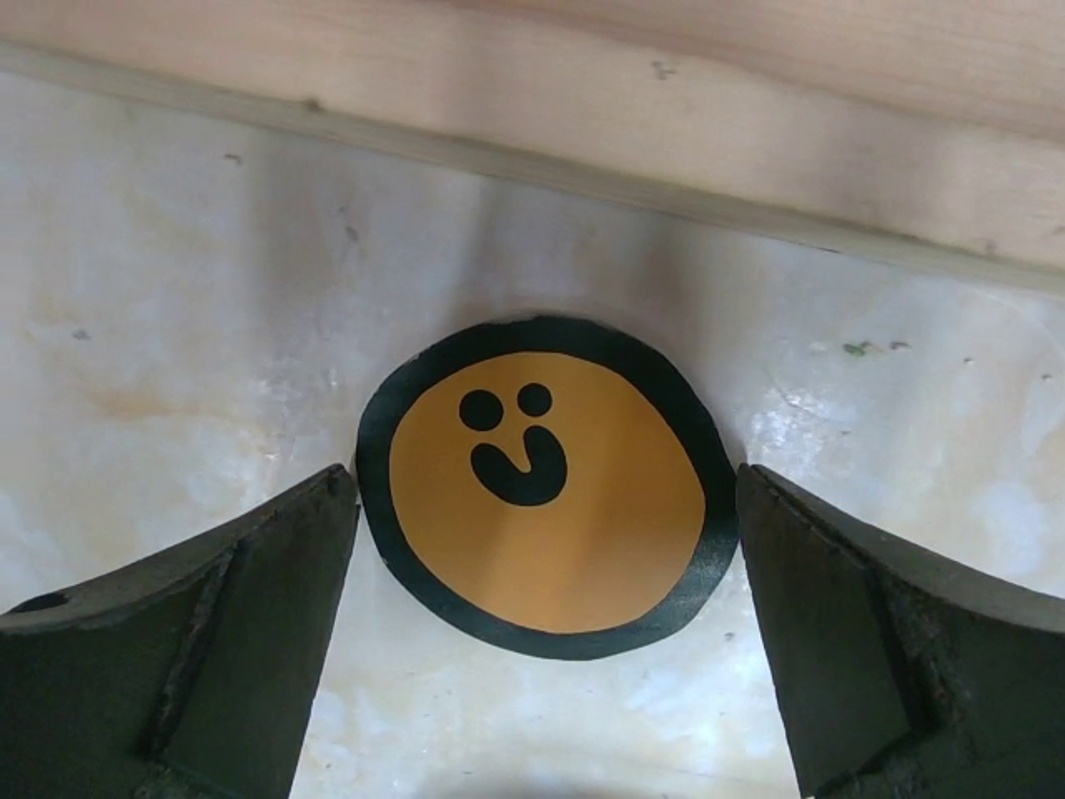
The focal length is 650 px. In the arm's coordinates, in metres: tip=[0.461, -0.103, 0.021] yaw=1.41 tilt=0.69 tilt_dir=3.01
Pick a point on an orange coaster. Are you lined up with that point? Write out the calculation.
Orange coaster: at (549, 481)
Where the gripper would land if lowered straight down: (545, 484)
Error right in the picture ≈ 0.002 m
Error up in the picture ≈ 0.001 m
Picture right, in the arm's axes = (cos(yaw), sin(yaw)) = (cos(1.41), sin(1.41)) = (0.160, 0.987)
Picture up, in the arm's axes = (-sin(yaw), cos(yaw)) = (-0.987, 0.160)
Move = error right × picture right + error up × picture up = 0.002 × (0.160, 0.987) + 0.001 × (-0.987, 0.160) = (-0.001, 0.002) m
New position = tip + move = (0.461, -0.103) + (-0.001, 0.002) = (0.460, -0.101) m
Distance to move = √((-0.001)² + 0.002²) = 0.002 m
Lined up (within 0.02 m)? 0.002 < 0.02, so yes
